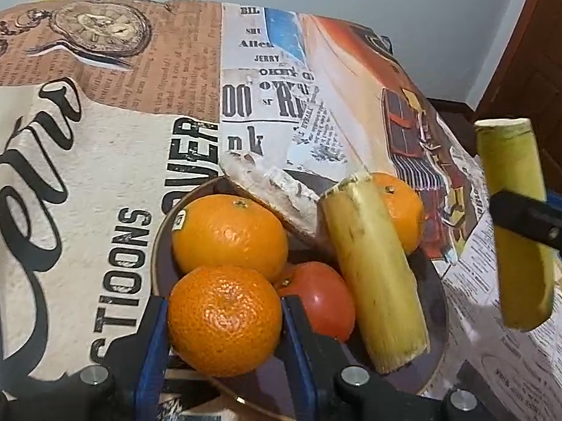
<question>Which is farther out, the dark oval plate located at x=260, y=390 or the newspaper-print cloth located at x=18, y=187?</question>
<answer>The newspaper-print cloth.</answer>
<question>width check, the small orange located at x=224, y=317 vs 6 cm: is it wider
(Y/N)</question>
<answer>N.</answer>
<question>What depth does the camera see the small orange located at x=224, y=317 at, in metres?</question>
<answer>0.101 m.</answer>
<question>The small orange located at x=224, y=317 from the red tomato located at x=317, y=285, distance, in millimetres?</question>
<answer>86 mm.</answer>
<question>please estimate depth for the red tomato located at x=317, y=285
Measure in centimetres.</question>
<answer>17.4 cm.</answer>
